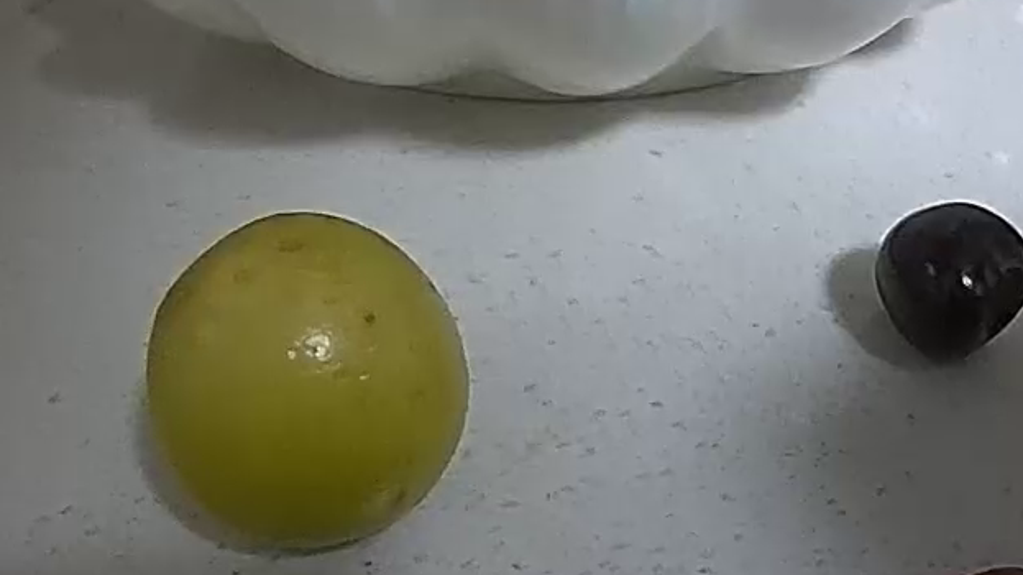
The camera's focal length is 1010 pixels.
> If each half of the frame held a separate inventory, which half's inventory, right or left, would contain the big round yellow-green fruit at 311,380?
left
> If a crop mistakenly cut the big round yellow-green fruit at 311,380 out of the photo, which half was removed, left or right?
left
